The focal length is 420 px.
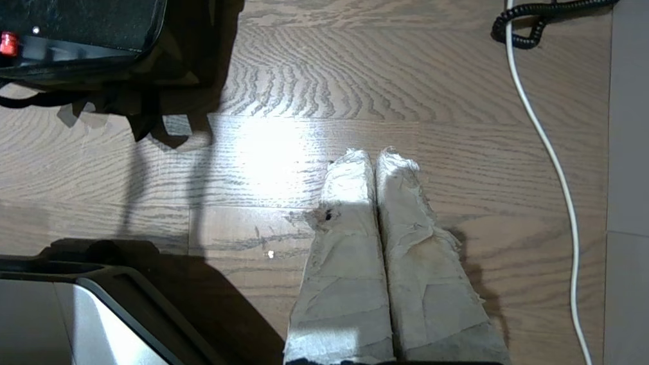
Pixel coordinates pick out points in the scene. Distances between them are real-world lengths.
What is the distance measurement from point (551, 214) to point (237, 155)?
46.2cm

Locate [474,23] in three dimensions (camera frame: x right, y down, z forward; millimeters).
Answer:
(220, -232, 601)

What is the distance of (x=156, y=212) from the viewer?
616 millimetres

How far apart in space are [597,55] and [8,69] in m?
0.748

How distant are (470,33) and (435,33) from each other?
0.168 feet

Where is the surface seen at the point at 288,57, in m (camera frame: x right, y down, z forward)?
(-0.053, -0.184, 0.616)

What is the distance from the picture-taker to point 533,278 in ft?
1.910

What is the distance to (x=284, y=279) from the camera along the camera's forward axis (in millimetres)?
605

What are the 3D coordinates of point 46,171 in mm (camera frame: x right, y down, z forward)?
(-413, -16, 624)

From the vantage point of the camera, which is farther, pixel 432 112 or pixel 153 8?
pixel 432 112

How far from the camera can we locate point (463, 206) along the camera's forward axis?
59.0cm

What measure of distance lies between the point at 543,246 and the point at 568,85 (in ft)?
0.772

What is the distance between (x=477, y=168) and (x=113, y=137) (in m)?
0.535

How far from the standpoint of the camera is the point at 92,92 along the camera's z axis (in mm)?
620

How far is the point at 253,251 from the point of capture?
0.608 meters

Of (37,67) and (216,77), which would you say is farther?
(216,77)

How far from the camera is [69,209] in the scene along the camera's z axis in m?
0.621

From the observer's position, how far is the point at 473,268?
1.932ft

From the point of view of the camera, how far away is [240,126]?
615mm

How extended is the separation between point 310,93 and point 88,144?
338 millimetres

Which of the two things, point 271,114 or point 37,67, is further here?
point 271,114
